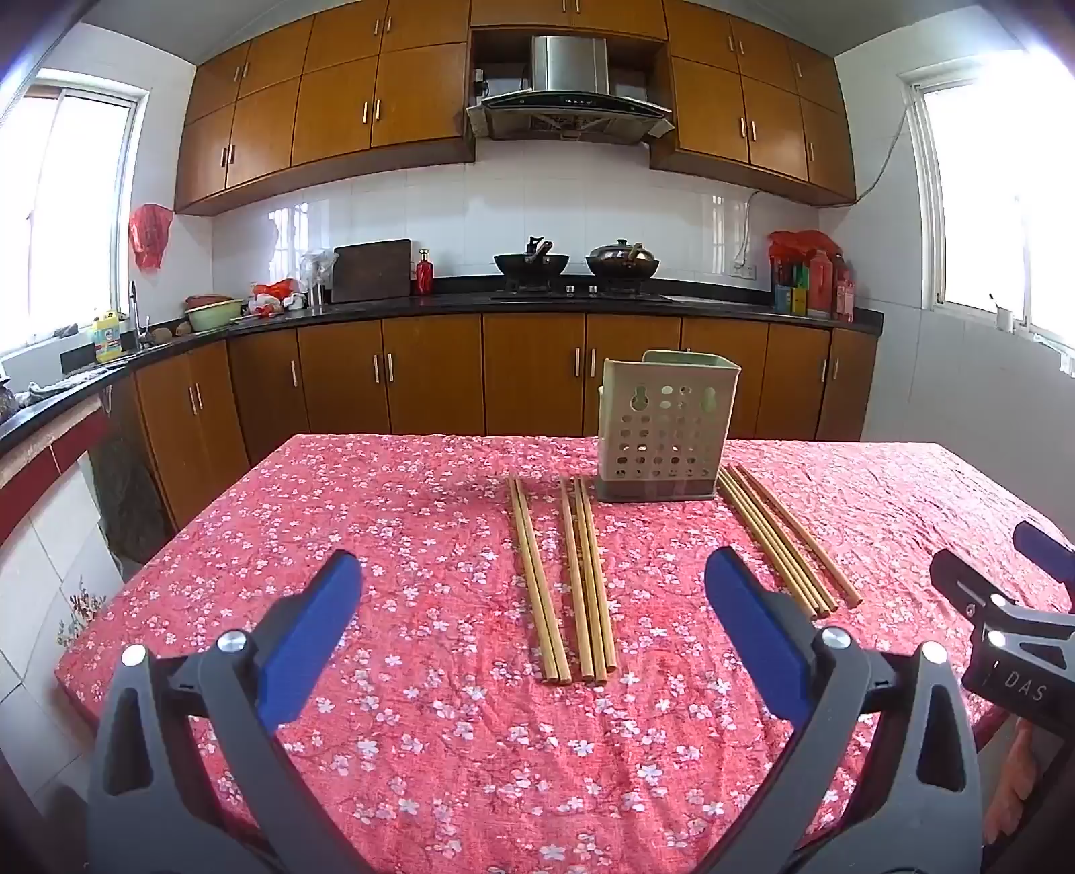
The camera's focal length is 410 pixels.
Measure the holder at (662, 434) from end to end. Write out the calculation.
Real size ≈ 15.9 cm
Edges: (664, 501), (672, 350)
Size in the image = √((672 - 664)² + (501 - 350)²) = 151 px
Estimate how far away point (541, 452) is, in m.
0.525
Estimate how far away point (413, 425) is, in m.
1.598
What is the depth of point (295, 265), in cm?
183.7
